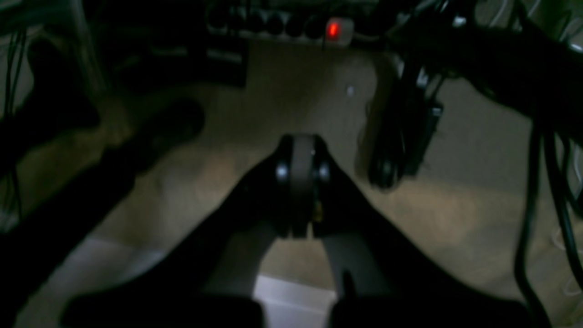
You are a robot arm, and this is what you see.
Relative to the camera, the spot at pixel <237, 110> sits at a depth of 32.3 centimeters.
